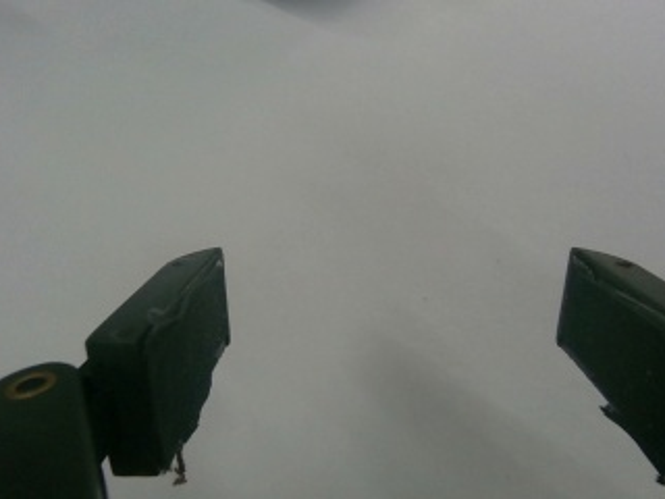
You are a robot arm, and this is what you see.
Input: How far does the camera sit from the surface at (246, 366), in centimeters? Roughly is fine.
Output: It's 15 cm away.
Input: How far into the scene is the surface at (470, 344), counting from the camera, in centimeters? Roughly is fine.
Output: It's about 15 cm away.
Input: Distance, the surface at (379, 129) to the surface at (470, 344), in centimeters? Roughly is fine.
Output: Estimated: 10 cm.
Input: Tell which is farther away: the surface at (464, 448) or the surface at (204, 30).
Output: It would be the surface at (204, 30).
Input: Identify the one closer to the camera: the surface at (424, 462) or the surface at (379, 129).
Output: The surface at (424, 462) is the nearer one.
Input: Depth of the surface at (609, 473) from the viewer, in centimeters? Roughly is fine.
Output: The camera is 13 cm from the surface at (609, 473).
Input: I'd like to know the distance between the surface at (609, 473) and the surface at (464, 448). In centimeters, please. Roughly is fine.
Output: approx 4 cm
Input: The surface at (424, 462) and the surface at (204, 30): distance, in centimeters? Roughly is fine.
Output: ~23 cm
